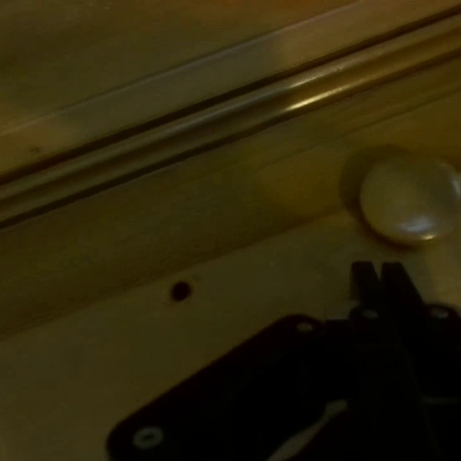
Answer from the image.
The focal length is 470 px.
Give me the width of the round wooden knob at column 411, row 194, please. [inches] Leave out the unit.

1.8

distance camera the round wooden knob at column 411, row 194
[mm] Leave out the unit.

219

